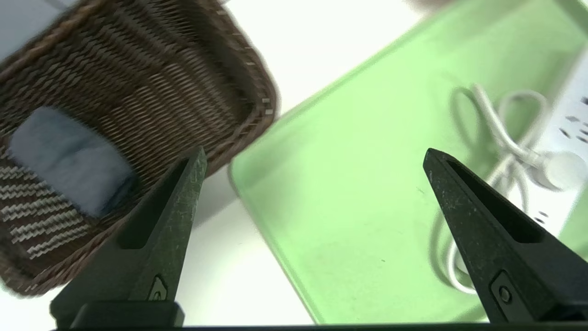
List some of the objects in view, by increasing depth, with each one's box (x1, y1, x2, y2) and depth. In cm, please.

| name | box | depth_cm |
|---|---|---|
| white power strip | [507, 51, 588, 237] | 25.3 |
| gray folded cloth | [9, 107, 136, 218] | 29.8 |
| green cutting board | [232, 0, 588, 324] | 31.3 |
| brown wicker basket | [0, 0, 276, 295] | 35.3 |

